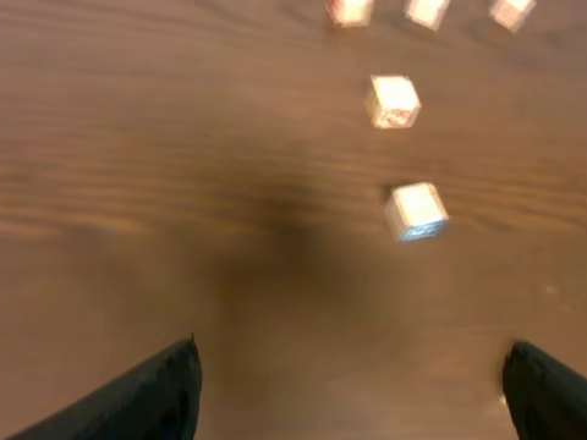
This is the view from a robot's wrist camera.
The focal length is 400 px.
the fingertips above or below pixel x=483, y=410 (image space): above
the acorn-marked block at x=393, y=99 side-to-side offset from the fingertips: 0.032 m to the right
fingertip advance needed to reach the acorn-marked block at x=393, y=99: 0.270 m
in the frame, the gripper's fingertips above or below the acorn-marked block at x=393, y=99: below
